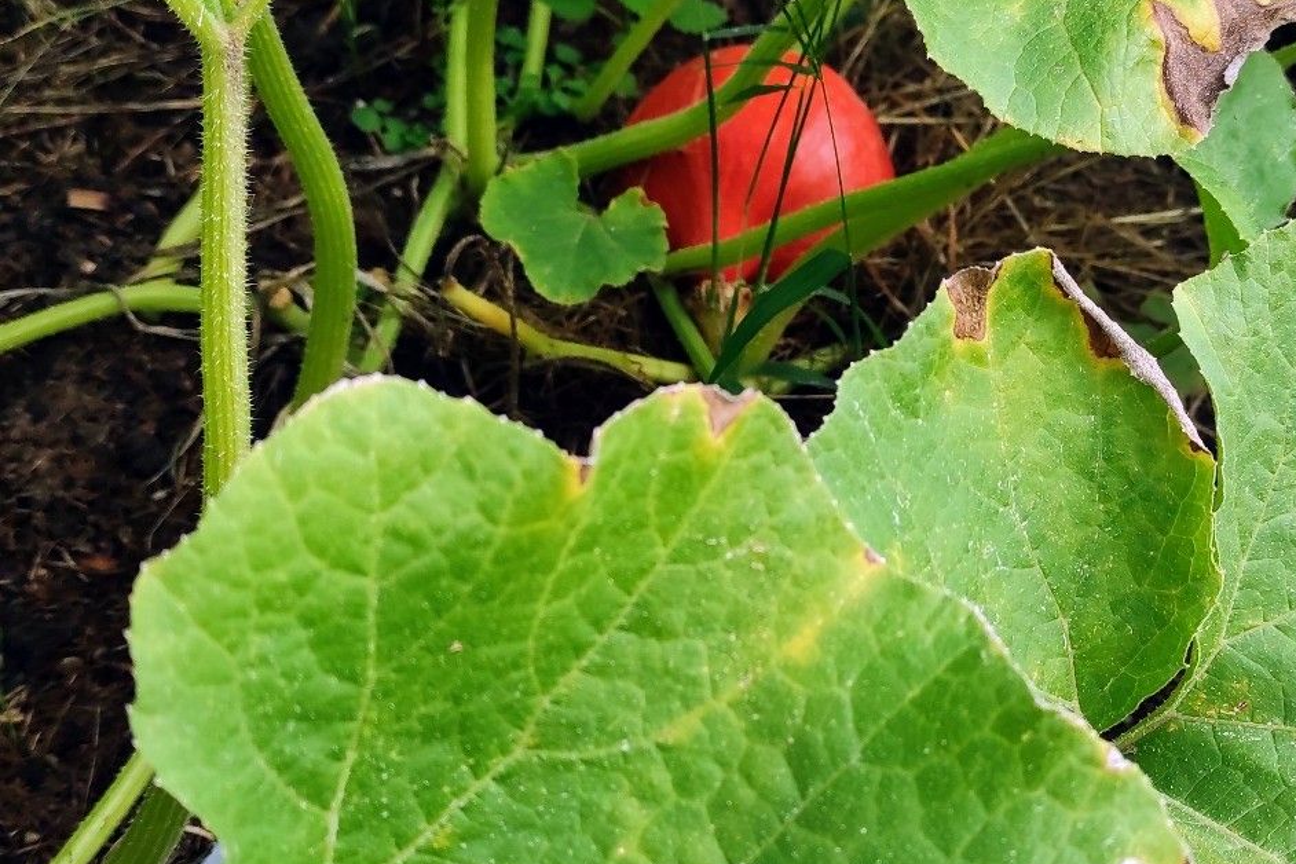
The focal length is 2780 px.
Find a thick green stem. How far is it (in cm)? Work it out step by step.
Location: (222, 262)
Opposite edges: (216, 493), (227, 30)
Apparent span = sqrt((227 - 216)^2 + (493 - 30)^2) = 463 px
Real span ≈ 14.8 cm
Depth = focal length * real span / apparent span = 2780 * 14.8 / 463 = 88.9 cm
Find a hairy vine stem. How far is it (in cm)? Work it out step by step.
Location: (318, 207)
Opposite edges: (268, 11), (340, 377)
Apparent span = sqrt((340 - 268)^2 + (377 - 11)^2) = 373 px
Real span ≈ 14.4 cm
Depth = focal length * real span / apparent span = 2780 * 14.4 / 373 = 107.3 cm
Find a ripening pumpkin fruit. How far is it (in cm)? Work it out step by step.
Location: (758, 154)
Opposite edges: (637, 185), (879, 124)
Apparent span = sqrt((879 - 637)^2 + (185 - 124)^2) = 250 px
Real span ≈ 12.1 cm
Depth = focal length * real span / apparent span = 2780 * 12.1 / 250 = 134.6 cm
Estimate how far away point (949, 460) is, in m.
0.94
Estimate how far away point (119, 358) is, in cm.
129.1
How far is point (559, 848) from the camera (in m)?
0.79
